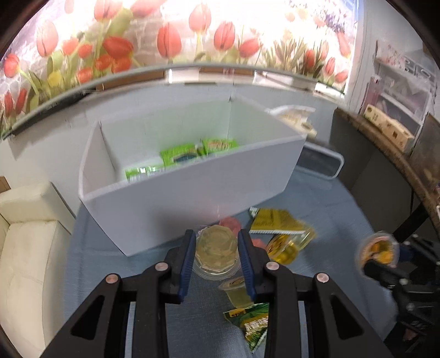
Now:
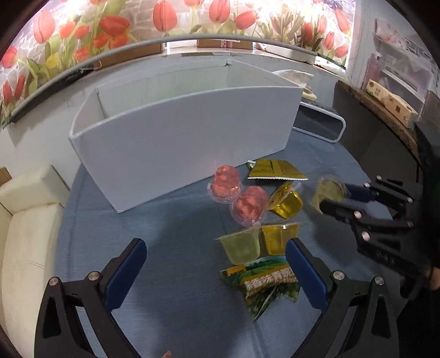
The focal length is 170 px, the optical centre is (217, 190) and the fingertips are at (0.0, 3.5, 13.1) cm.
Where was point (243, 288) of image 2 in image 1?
[243, 328]
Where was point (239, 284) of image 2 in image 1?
[240, 325]
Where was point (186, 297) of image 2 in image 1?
[193, 333]
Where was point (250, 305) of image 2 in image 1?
[249, 341]
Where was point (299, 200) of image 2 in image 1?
[296, 247]
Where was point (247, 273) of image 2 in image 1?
[246, 315]
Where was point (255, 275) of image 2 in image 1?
[253, 318]
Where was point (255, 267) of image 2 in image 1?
[253, 310]
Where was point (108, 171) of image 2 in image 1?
[118, 226]
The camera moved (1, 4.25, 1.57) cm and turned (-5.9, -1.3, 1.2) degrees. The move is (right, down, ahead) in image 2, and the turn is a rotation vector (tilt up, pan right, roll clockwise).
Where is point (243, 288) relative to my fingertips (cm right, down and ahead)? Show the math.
In image 1: (243, 328)
Lens distortion: too large to triangulate
Depth by eye ≈ 12.6 cm
Right of the camera ≈ 2.2 cm
Down from the camera ≈ 8.4 cm
From the fingertips = (right, down, depth) - fingertips = (2.2, 8.4, 12.6) - (0.0, 3.5, 13.1) = (2.2, 4.9, -0.5) cm
Would the fingertips close on that exact spot? no
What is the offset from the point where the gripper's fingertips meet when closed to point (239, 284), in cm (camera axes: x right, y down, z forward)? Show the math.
In image 1: (240, 325)
Lens distortion: too large to triangulate
Depth by eye ≈ 13.1 cm
Right of the camera ≈ 2.0 cm
Down from the camera ≈ 8.2 cm
From the fingertips = (right, down, depth) - fingertips = (2.0, 8.2, 13.1) - (0.0, 3.5, 13.1) = (2.0, 4.7, 0.0) cm
Would the fingertips close on that exact spot? no
